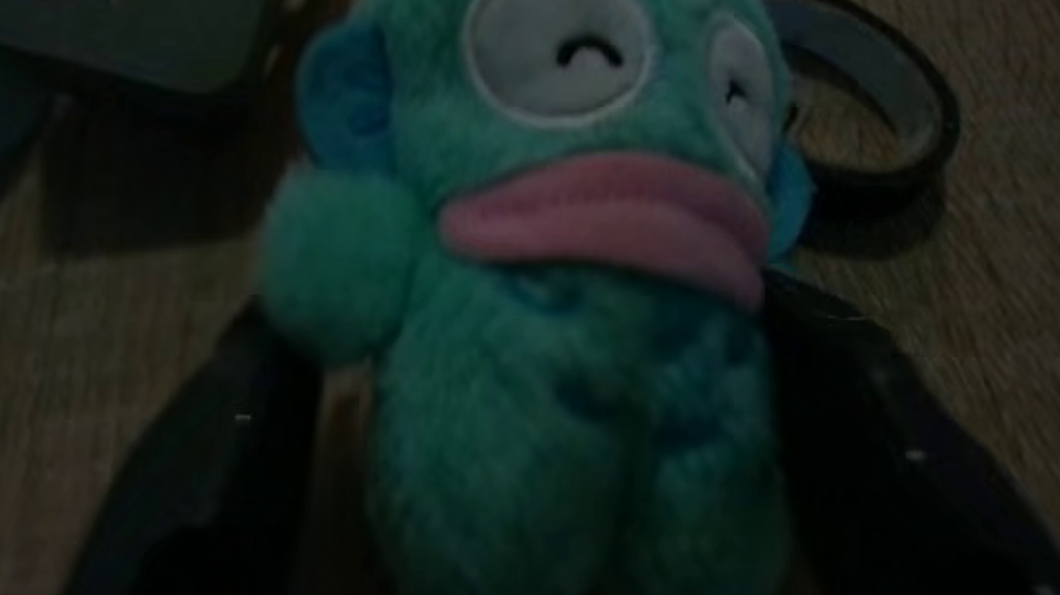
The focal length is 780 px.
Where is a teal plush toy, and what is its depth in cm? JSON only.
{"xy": [547, 196], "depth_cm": 8.5}
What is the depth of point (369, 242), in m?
0.084
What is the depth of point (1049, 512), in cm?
10.9
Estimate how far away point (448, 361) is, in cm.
7.8
